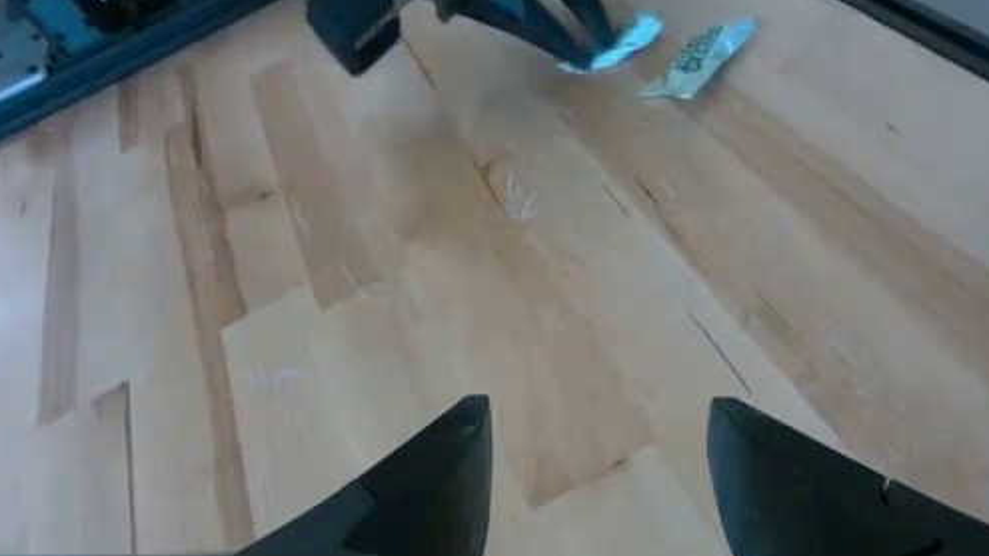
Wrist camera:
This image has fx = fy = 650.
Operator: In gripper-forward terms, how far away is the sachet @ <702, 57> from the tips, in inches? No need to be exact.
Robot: 8in
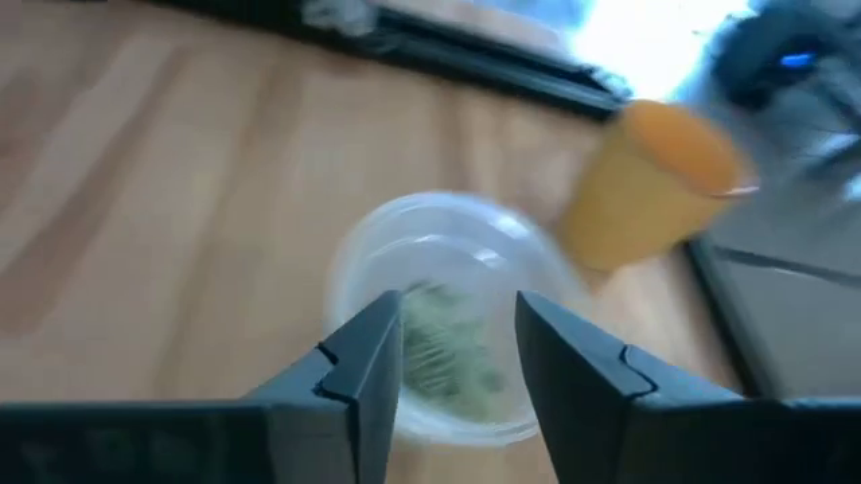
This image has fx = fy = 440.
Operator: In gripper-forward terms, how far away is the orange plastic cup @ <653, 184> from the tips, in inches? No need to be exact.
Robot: 6in
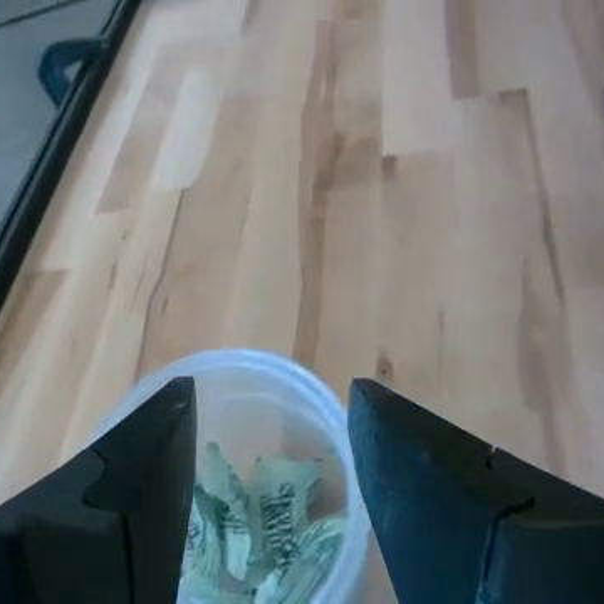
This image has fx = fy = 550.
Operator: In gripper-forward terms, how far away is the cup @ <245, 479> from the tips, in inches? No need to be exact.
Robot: 5in
